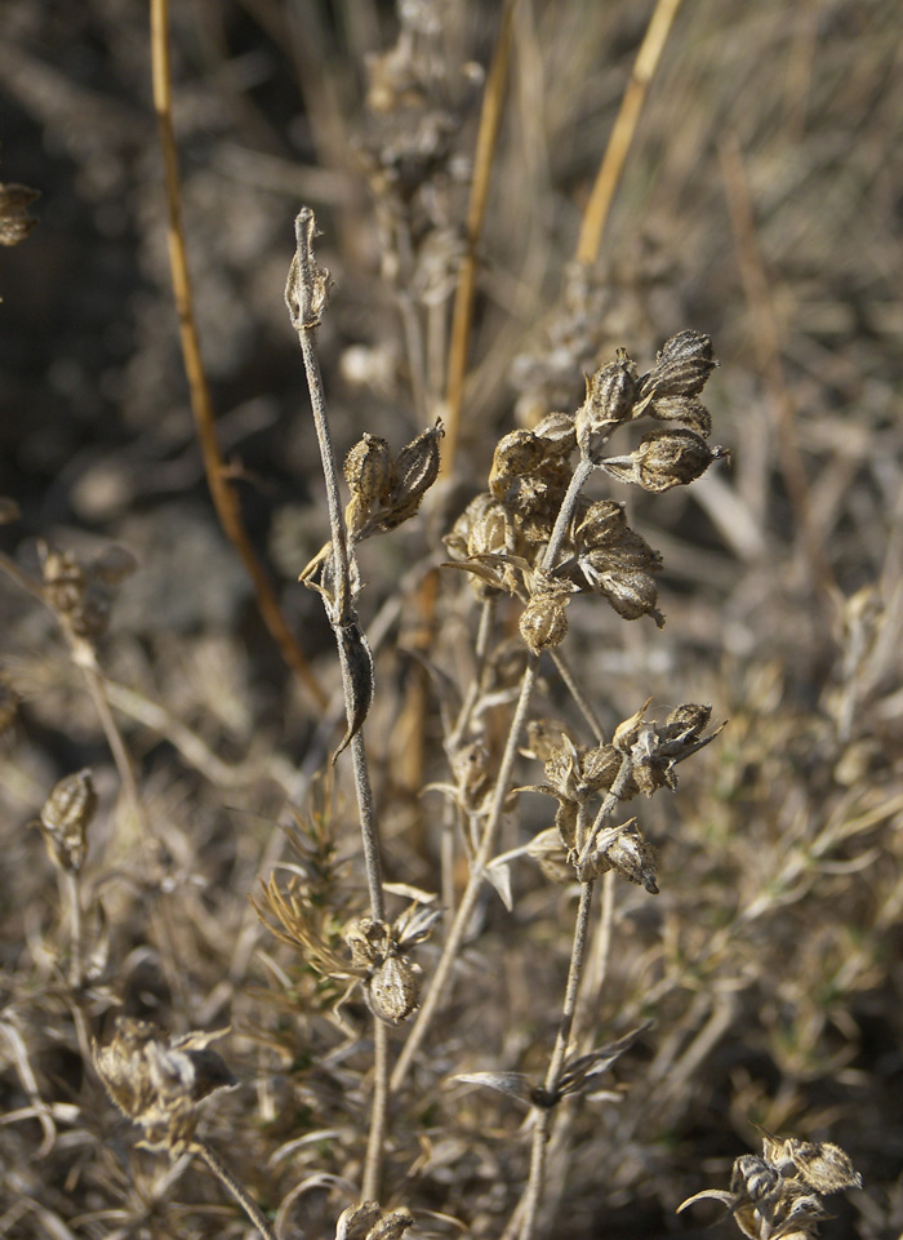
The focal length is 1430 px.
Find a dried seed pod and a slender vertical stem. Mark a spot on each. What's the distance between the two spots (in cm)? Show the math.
Dried seed pod: pixel (160, 1079), depth ≈ 15.2 cm
Slender vertical stem: pixel (339, 617), depth ≈ 14.2 cm
Gap across the image ≈ 5.3 cm
Depth gap = 15.2 - 14.2 = 1.0 cm
Distance = sqrt(gap across the image^2 + depth gap^2) = sqrt(5.3^2 + 1.0^2) = 5.4 cm
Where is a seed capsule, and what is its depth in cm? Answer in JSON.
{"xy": [69, 820], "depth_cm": 17.8}
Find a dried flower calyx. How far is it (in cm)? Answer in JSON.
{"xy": [783, 1187], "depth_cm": 15.8}
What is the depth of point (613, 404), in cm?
14.1
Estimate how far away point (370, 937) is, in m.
0.161
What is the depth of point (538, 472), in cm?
15.9
